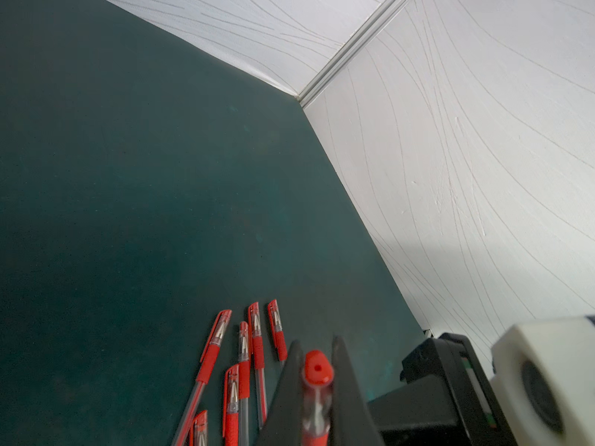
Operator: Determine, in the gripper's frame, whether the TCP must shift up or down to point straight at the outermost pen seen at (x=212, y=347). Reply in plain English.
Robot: It's down.
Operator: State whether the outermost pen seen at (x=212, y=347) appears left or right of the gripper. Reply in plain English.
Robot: Left, I think.
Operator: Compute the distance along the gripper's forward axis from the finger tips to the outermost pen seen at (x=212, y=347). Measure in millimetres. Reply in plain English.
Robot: That'd be 92 millimeters.
